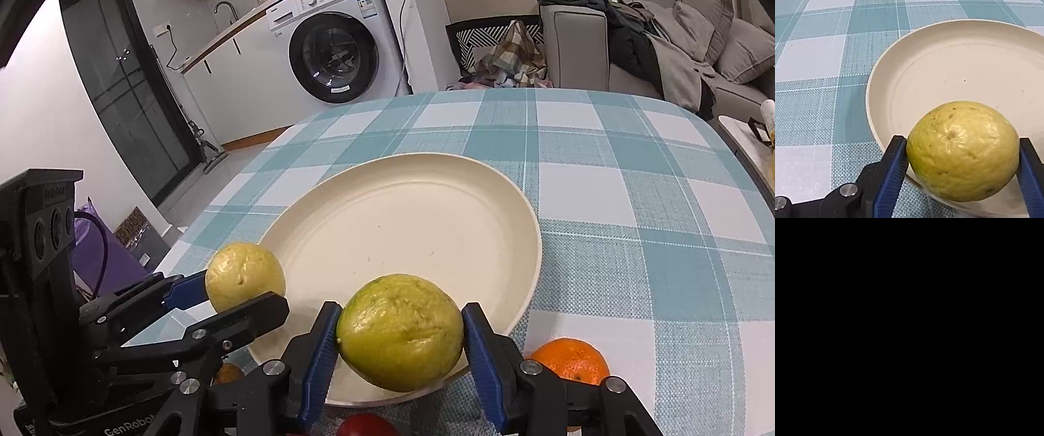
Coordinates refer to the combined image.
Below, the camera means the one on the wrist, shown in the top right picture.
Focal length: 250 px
Of the pale yellow round fruit at (962, 150) and the cream plate at (968, 75), which has the smaller depth?
Answer:
the pale yellow round fruit
distance camera pixel (1012, 161)
Measure in metres.
Answer:
around 0.095 m
Tell me whether pixel (872, 28) is closer to the camera than pixel (782, 63).
Answer:
no
What's the depth of pixel (944, 167) in this frame? Measure in metres.
Answer:
around 0.092 m
Pixel (835, 77): less than 0.1 m from camera?
Answer:
no
